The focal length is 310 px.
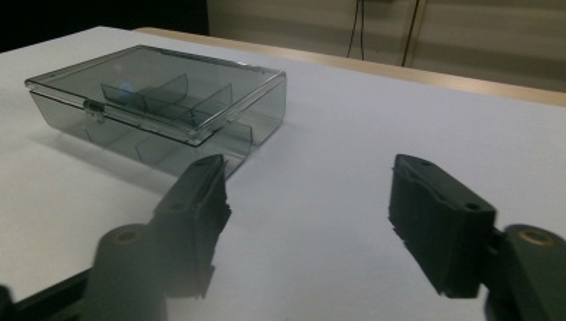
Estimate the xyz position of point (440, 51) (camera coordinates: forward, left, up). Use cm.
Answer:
(135.4, -70.0, 48.4)

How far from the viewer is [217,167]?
0.293 ft

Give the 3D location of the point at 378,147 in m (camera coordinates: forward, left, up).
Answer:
(0.262, -0.081, 0.011)

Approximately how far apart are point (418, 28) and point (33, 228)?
4.943ft

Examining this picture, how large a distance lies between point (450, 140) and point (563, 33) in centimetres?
135.0

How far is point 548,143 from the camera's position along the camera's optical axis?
264 millimetres

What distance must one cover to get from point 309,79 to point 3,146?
309mm

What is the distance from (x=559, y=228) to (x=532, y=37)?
1392 mm

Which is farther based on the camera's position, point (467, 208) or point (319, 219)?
point (319, 219)

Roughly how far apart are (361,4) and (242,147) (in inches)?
54.64

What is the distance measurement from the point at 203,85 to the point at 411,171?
0.249 metres

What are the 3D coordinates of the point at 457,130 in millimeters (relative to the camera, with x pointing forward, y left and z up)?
(281, -160, 27)

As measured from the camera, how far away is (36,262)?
0.564ft

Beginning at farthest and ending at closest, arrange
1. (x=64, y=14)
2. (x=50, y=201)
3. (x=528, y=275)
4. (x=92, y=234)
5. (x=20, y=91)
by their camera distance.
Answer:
(x=64, y=14)
(x=20, y=91)
(x=50, y=201)
(x=92, y=234)
(x=528, y=275)

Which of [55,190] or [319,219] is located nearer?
[319,219]

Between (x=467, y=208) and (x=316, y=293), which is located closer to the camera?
(x=467, y=208)

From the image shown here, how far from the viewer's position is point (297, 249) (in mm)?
180

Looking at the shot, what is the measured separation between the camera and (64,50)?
47.2cm

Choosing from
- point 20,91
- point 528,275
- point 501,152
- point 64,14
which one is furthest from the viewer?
point 64,14

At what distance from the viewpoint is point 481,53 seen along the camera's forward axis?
129.6 centimetres

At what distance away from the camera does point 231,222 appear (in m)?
0.196

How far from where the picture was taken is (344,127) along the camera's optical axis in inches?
11.29

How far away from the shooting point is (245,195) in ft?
0.706
